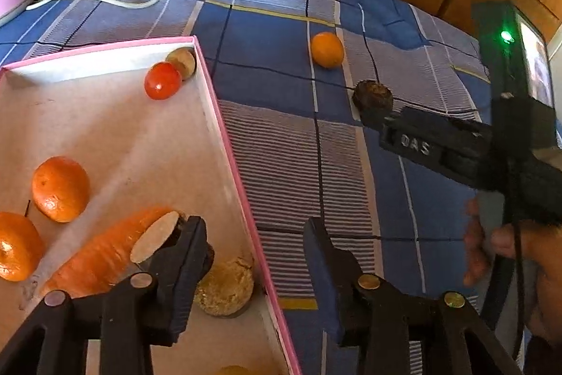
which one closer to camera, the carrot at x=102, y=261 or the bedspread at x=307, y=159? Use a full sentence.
Looking at the carrot at x=102, y=261 and the bedspread at x=307, y=159, the camera sits closer to the carrot.
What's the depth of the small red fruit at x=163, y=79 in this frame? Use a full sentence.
In camera coordinates, the small red fruit at x=163, y=79 has a depth of 8.5 inches.
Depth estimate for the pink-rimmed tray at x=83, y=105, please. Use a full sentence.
The pink-rimmed tray at x=83, y=105 appears at a camera distance of 8.4 inches.
